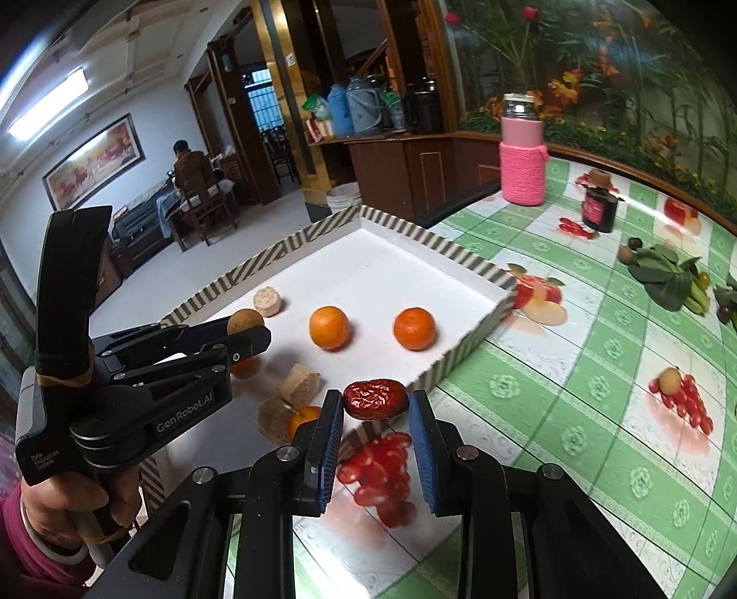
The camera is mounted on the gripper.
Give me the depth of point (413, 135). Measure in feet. About 3.8 feet.
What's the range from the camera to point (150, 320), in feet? About 6.2 feet.
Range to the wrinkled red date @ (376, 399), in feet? About 0.4 feet.
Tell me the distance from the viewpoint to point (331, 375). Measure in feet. About 0.7 feet.
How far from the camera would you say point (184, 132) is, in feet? About 9.9 feet.
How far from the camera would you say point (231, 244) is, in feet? About 8.2 feet.
